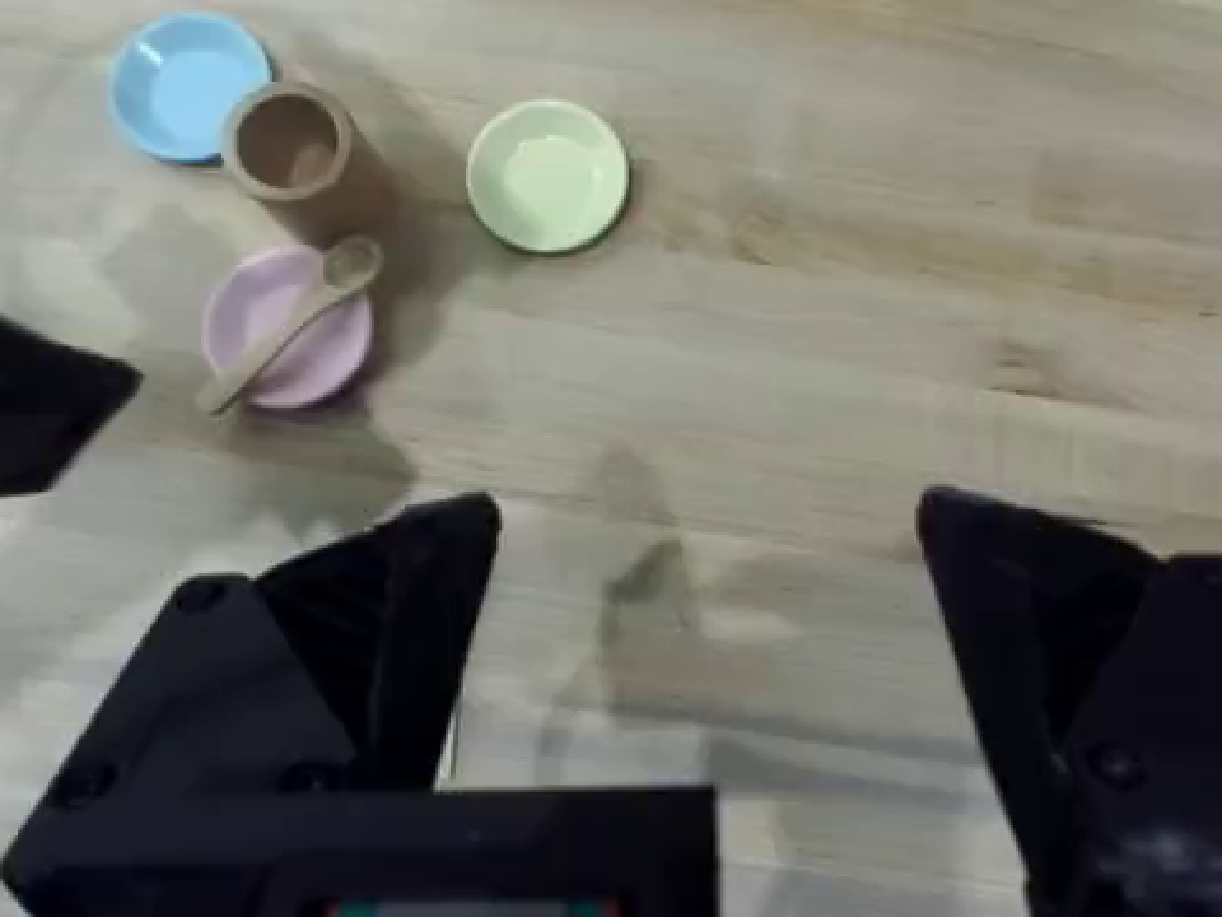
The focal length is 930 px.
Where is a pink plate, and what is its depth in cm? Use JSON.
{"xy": [250, 304], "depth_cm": 45.2}
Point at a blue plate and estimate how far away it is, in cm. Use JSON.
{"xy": [189, 67], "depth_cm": 47.1}
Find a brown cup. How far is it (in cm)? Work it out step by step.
Position in the image: (301, 161)
Edges: (267, 207), (352, 122)
Apparent size = √((352 - 267)² + (207 - 122)²) = 120 px
Real size ≈ 5.3 cm
Depth = focal length · real size / apparent size = 930 · 5.3 / 120 = 41.1 cm
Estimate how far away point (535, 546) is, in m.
0.443
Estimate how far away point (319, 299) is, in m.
0.441
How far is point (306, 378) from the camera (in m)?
0.444
